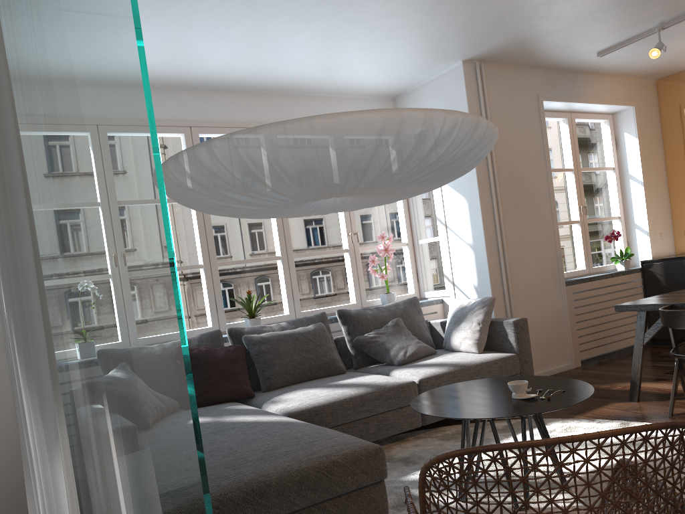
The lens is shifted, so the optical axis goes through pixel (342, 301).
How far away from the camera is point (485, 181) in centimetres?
503

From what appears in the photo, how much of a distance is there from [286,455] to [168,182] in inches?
46.6

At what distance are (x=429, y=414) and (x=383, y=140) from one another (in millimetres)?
1250

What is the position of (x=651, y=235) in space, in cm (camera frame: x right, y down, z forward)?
(327, -70, 624)

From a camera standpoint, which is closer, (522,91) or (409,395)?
(409,395)

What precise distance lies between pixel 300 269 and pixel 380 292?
25.1 feet

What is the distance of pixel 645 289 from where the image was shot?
6105 mm

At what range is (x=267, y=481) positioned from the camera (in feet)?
7.34

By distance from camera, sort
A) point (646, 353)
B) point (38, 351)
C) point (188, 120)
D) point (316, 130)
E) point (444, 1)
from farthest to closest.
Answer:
point (646, 353) > point (188, 120) > point (444, 1) > point (316, 130) > point (38, 351)

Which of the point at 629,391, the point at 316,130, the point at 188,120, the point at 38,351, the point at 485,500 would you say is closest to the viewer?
the point at 38,351

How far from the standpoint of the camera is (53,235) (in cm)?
173

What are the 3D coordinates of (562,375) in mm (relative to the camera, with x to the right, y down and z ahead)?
(1973, 659, 5294)

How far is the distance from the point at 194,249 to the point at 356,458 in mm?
53734

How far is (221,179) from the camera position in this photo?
2097 millimetres

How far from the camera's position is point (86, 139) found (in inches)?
43.6

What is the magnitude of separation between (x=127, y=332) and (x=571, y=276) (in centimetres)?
558

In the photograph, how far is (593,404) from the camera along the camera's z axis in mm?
4183

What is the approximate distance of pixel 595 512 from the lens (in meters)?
1.30

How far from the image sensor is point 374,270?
5441 millimetres

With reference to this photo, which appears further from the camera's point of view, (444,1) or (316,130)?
(444,1)

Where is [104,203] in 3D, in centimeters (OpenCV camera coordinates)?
(-42, -17, 105)

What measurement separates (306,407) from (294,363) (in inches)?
27.7

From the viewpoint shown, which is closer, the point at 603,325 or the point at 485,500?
the point at 485,500
